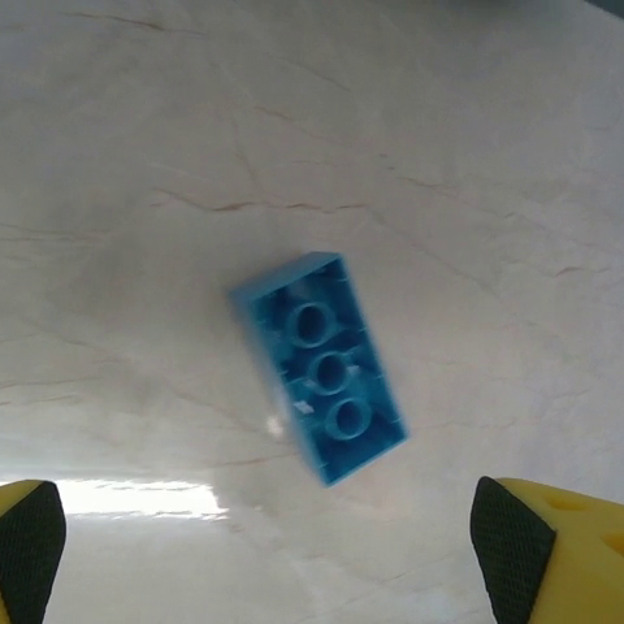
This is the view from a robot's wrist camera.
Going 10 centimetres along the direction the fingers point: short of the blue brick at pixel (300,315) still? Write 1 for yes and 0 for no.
0
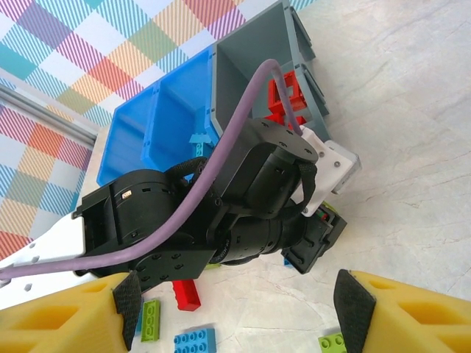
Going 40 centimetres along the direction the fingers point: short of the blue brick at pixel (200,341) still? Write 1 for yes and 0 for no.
0
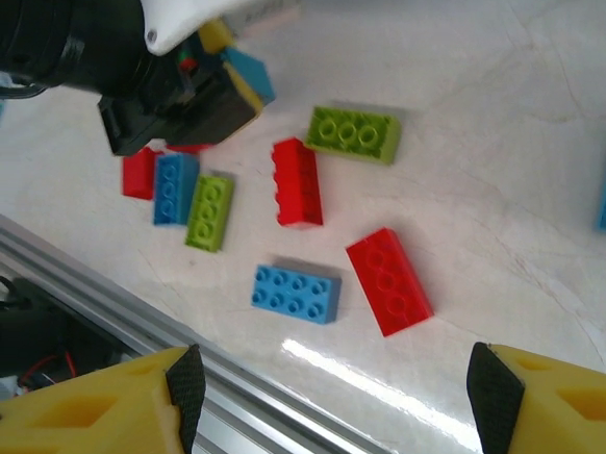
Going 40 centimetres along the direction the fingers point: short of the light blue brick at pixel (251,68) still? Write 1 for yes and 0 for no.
0
